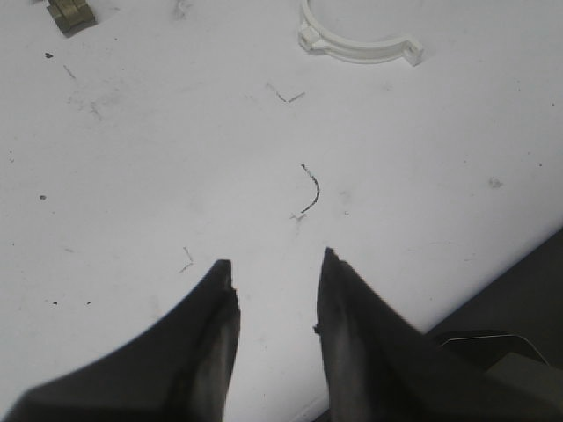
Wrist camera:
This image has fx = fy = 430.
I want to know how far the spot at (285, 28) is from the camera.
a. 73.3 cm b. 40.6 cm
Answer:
b.
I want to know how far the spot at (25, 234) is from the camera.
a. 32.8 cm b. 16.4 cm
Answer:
a.
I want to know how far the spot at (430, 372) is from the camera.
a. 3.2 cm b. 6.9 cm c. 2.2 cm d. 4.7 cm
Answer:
b.
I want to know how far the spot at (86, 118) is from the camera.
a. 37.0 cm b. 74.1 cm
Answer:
a.
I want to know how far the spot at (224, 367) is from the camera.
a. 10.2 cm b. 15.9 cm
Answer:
a.
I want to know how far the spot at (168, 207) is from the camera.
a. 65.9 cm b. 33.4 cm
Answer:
b.
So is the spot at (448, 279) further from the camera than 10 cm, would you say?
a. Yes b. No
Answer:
a.
